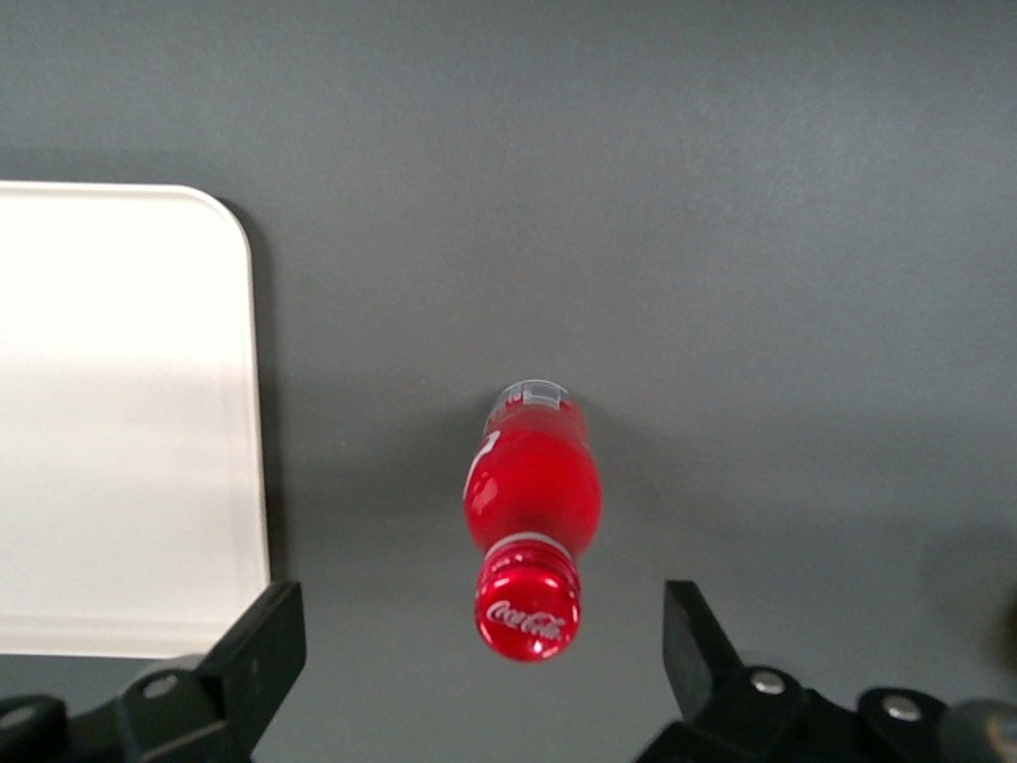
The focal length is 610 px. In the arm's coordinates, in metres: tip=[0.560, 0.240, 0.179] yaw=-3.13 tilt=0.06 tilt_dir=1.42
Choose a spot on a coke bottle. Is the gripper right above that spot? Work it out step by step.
Coke bottle: at (531, 507)
Where the gripper would land: (489, 510)
Gap right in the picture ~ 0.014 m
Gap up in the picture ~ 0.001 m
Picture right, in the arm's axes = (cos(yaw), sin(yaw)) = (cos(-3.13), sin(-3.13)) = (-1.000, -0.012)
Picture up, in the arm's axes = (-sin(yaw), cos(yaw)) = (0.012, -1.000)
Move = gap right * picture right + gap up * picture up = 0.014 * (-1.000, -0.012) + 0.001 * (0.012, -1.000) = (-0.014, -0.001) m
Target = tip + move = (0.560, 0.240) + (-0.014, -0.001) = (0.546, 0.239) m
Length of the move = sqrt((-0.014)**2 + (-0.001)**2) = 0.014 m
Lined up (within 0.02 m)? 0.014 < 0.02, so yes
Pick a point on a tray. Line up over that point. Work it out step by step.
Tray: at (119, 414)
Where the gripper would land: (489, 510)
Gap right in the picture ~ -0.208 m
Gap up in the picture ~ 0.007 m
Picture right, in the arm's axes = (cos(yaw), sin(yaw)) = (cos(-3.13), sin(-3.13)) = (-1.000, -0.012)
Picture up, in the arm's axes = (-sin(yaw), cos(yaw)) = (0.012, -1.000)
Move = gap right * picture right + gap up * picture up = -0.208 * (-1.000, -0.012) + 0.007 * (0.012, -1.000) = (0.208, -0.005) m
Target = tip + move = (0.560, 0.240) + (0.208, -0.005) = (0.768, 0.235) m
Length of the move = sqrt(0.208**2 + (-0.005)**2) = 0.208 m
Lined up to begin with (within 0.02 m)? 0.208 >= 0.02, so no
